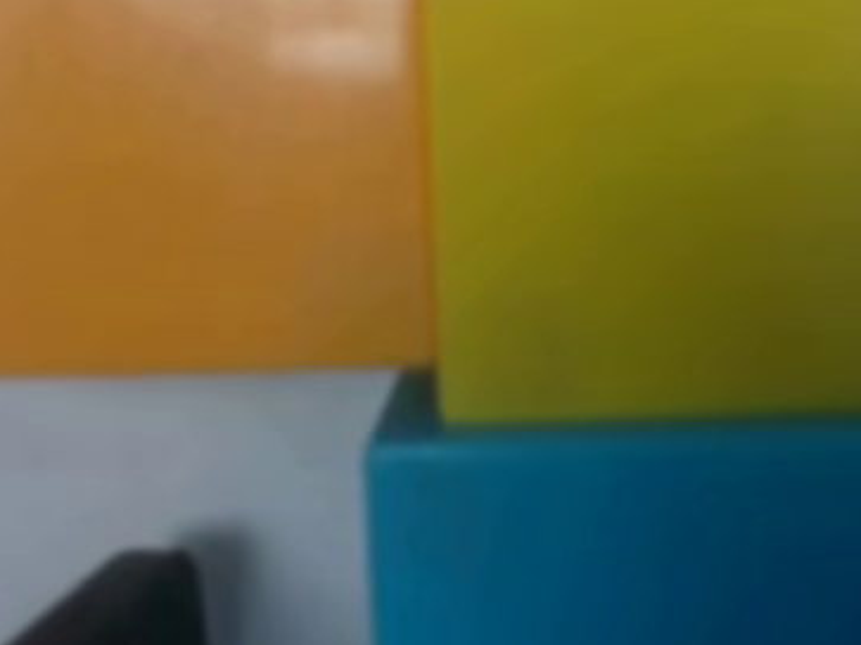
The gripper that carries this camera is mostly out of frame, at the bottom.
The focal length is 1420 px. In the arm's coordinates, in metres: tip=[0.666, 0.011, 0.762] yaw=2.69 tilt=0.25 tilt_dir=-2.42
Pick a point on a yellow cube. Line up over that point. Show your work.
Yellow cube: at (764, 77)
Spot straight below the gripper: (648, 617)
Error right in the picture: about 0.004 m
Error up in the picture: about 0.046 m
Picture right, in the arm's axes = (cos(yaw), sin(yaw)) = (cos(2.69), sin(2.69)) = (-0.900, 0.436)
Picture up, in the arm's axes = (-sin(yaw), cos(yaw)) = (-0.436, -0.900)
Move = error right * picture right + error up * picture up = 0.004 * (-0.900, 0.436) + 0.046 * (-0.436, -0.900) = (-0.024, -0.040) m
Goal = tip + move = (0.666, 0.011) + (-0.024, -0.040) = (0.642, -0.029) m
Distance to move = sqrt((-0.024)^2 + (-0.040)^2) = 0.047 m
Already lined up (within 0.02 m)? 0.047 >= 0.02, so no
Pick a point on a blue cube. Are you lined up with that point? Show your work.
Blue cube: at (693, 610)
Spot straight below the gripper: (648, 617)
Error right in the picture: about -0.001 m
Error up in the picture: about 0.011 m
Picture right, in the arm's axes = (cos(yaw), sin(yaw)) = (cos(2.69), sin(2.69)) = (-0.900, 0.436)
Picture up, in the arm's axes = (-sin(yaw), cos(yaw)) = (-0.436, -0.900)
Move = error right * picture right + error up * picture up = -0.001 * (-0.900, 0.436) + 0.011 * (-0.436, -0.900) = (-0.004, -0.010) m
Goal = tip + move = (0.666, 0.011) + (-0.004, -0.010) = (0.662, 0.001) m
Distance to move = sqrt((-0.004)^2 + (-0.010)^2) = 0.011 m
Lined up (within 0.02 m)? 0.011 < 0.02, so yes
